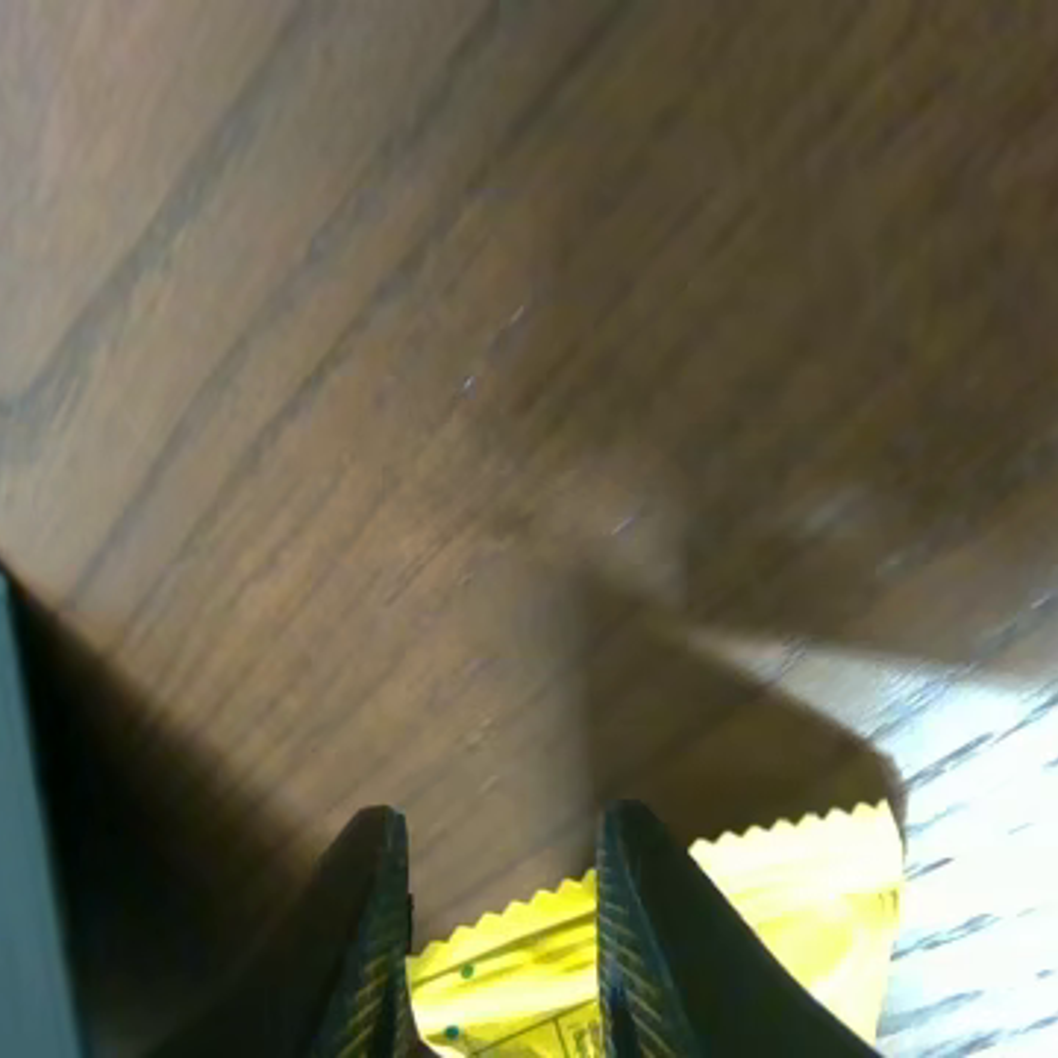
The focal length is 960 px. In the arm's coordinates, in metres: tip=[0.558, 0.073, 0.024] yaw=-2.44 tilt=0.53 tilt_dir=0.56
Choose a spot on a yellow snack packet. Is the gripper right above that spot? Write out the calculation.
Yellow snack packet: at (809, 877)
Where the gripper would land: (619, 723)
Error right in the image ~ 0.026 m
Error up in the image ~ -0.008 m
Image right, in the arm's axes = (cos(yaw), sin(yaw)) = (cos(-2.44), sin(-2.44)) = (-0.764, -0.645)
Image up, in the arm's axes = (-sin(yaw), cos(yaw)) = (0.645, -0.764)
Move = error right * image right + error up * image up = 0.026 * (-0.764, -0.645) + (-0.008) * (0.645, -0.764) = (-0.025, -0.011) m
Goal = tip + move = (0.558, 0.073) + (-0.025, -0.011) = (0.533, 0.062) m
Length of the move = sqrt((-0.025)**2 + (-0.011)**2) = 0.027 m
Lined up (within 0.02 m)? 0.027 >= 0.02, so no
